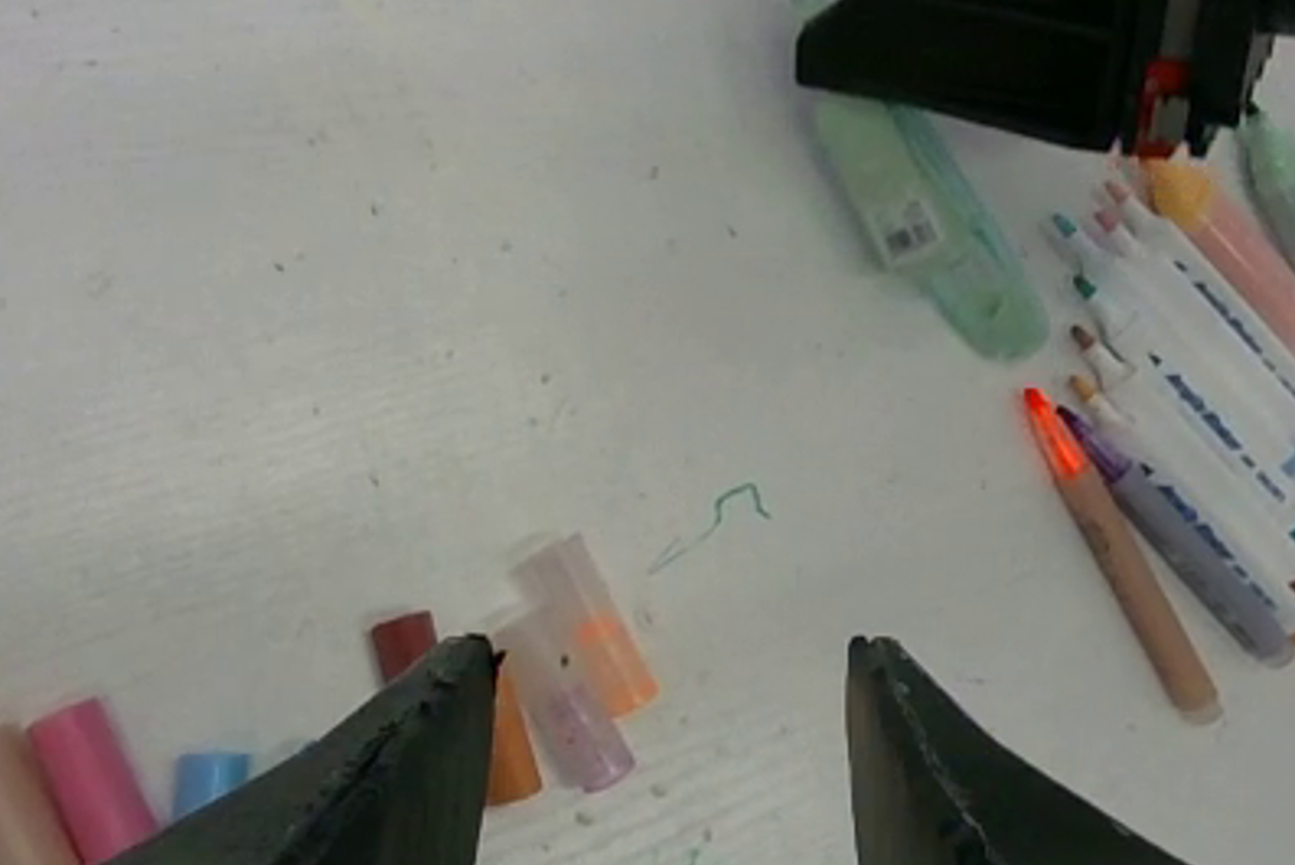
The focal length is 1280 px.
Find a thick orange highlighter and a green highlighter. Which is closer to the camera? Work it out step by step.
Thick orange highlighter: at (1153, 621), depth ≈ 35.2 cm
Green highlighter: at (928, 226), depth ≈ 31.8 cm
Compare the depths: 31.8 < 35.2
Closer to the camera: green highlighter
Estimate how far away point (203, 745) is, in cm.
23.4
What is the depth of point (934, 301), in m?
0.341
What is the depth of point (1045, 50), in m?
0.266
